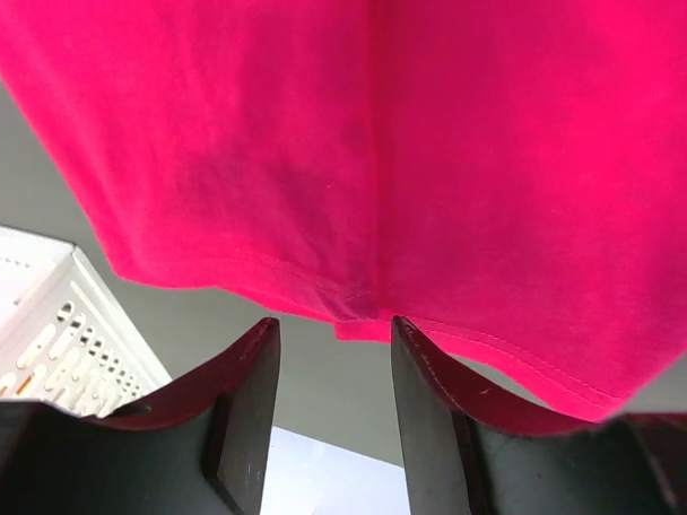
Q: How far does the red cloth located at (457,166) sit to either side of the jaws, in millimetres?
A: right 31 mm
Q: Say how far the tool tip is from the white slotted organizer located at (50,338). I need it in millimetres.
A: 165 mm
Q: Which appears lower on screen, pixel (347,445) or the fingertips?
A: pixel (347,445)
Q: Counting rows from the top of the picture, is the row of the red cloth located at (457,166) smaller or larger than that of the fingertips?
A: smaller
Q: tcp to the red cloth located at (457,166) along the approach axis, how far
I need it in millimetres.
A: 13 mm
